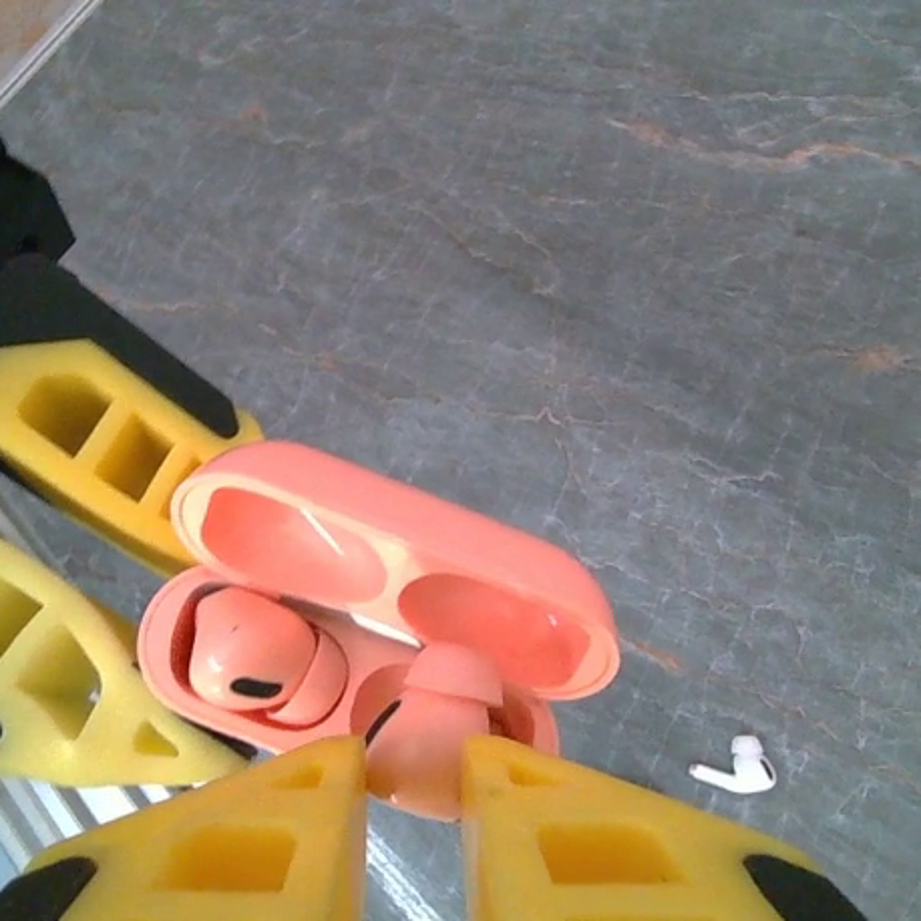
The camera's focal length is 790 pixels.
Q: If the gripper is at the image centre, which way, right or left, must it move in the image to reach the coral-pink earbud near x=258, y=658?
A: left
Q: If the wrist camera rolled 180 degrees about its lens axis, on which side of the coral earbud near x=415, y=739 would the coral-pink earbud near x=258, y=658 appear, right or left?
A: right
